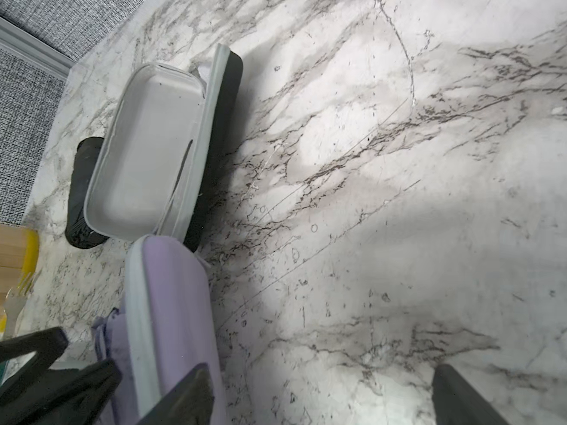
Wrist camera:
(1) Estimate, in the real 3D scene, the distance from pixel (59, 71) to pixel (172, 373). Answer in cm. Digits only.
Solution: 86
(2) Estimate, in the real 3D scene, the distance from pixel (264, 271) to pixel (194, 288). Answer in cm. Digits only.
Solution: 6
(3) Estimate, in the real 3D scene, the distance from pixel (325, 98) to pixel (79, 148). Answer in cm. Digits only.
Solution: 41
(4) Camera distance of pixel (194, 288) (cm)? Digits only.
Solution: 18
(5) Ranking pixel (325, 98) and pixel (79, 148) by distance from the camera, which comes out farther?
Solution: pixel (79, 148)
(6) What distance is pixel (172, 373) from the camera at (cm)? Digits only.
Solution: 15
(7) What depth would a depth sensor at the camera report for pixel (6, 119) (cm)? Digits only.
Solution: 70
